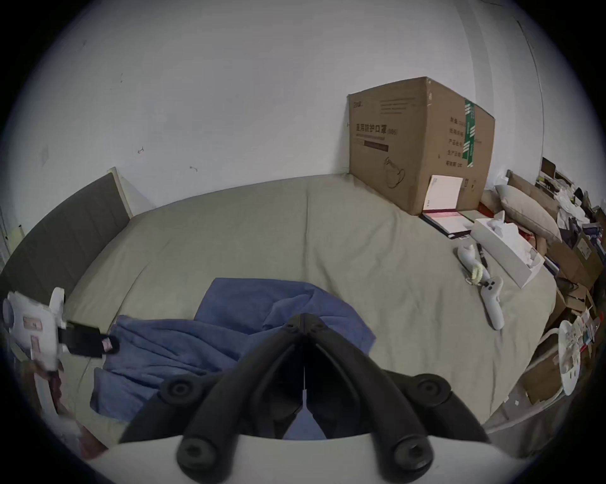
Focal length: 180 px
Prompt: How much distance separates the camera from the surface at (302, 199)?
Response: 0.698 m

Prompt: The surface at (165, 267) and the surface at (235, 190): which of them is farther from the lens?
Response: The surface at (235, 190)

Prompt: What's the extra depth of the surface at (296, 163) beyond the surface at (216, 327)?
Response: 0.718 m

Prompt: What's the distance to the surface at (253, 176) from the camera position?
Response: 0.966 m

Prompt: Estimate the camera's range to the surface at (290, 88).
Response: 0.713 m

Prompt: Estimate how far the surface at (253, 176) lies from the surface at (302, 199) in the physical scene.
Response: 0.442 m

